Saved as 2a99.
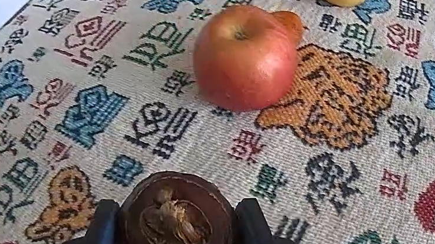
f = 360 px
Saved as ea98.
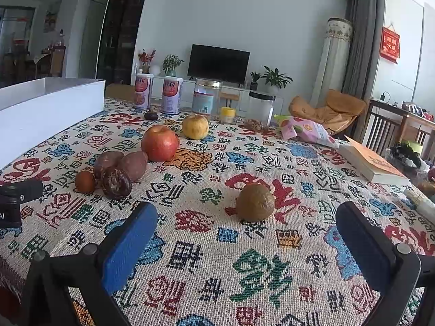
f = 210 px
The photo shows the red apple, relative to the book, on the left.
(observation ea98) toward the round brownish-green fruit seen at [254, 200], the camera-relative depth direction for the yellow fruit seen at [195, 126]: closer
